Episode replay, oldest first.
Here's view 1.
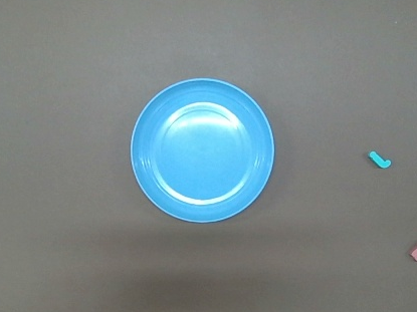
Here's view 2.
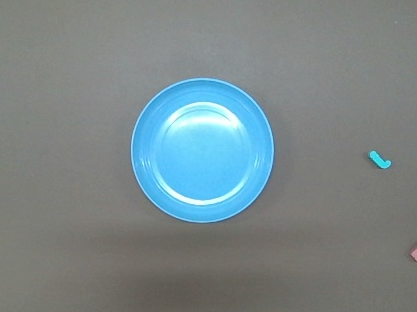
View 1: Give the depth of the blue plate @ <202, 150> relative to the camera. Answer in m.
0.553 m

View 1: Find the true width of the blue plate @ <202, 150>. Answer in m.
0.198 m

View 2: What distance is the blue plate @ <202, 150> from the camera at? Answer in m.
0.553 m

